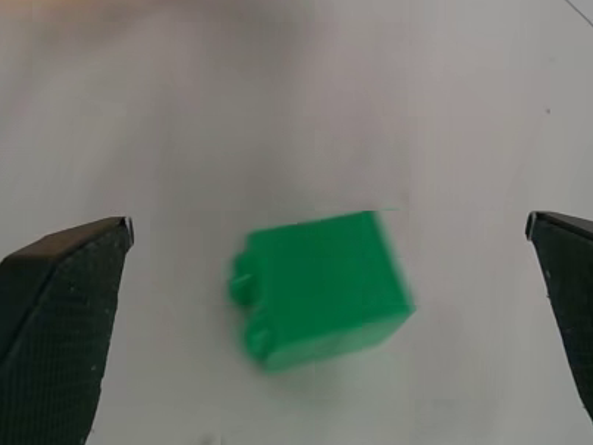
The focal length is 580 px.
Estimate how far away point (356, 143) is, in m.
0.21
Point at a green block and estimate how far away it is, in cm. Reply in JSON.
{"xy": [320, 291], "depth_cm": 14.7}
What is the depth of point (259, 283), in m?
0.15
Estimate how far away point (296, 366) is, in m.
0.16
